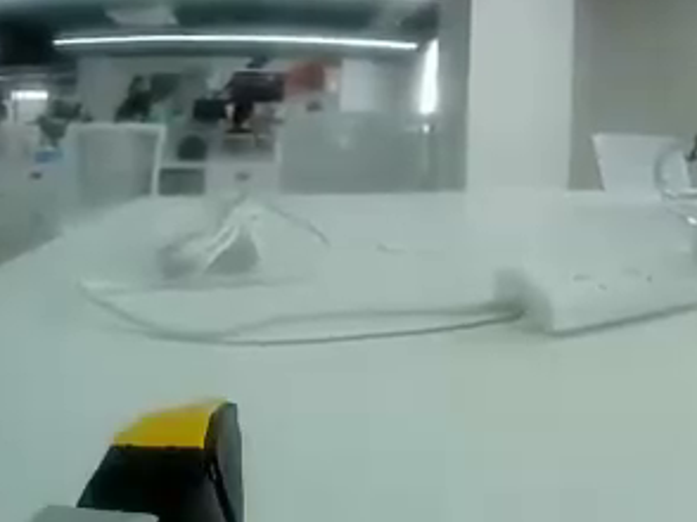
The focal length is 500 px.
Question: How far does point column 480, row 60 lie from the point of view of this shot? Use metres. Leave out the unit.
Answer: 2.696

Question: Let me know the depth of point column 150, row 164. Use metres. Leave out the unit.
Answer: 1.794

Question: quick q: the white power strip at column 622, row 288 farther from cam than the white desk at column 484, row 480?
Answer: Yes.

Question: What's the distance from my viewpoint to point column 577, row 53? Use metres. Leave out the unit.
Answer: 2.612

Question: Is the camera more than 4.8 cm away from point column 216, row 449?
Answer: Yes.

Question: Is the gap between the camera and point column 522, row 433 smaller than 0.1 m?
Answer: No.

